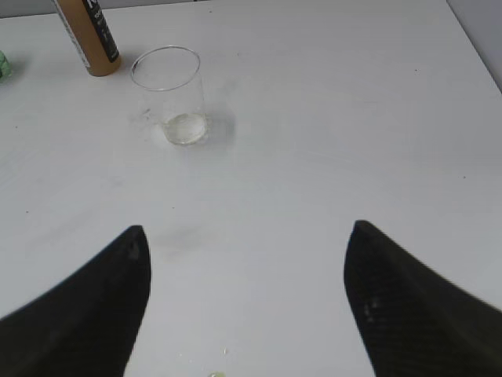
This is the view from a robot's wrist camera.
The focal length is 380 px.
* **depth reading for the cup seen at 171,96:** 39 centimeters
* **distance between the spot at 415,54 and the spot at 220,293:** 40 centimeters
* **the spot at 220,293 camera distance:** 34 centimeters
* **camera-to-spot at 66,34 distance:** 61 centimeters
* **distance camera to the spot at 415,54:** 52 centimeters
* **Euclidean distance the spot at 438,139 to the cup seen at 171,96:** 29 centimeters
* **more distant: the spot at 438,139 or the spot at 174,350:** The spot at 438,139
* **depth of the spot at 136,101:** 50 centimeters
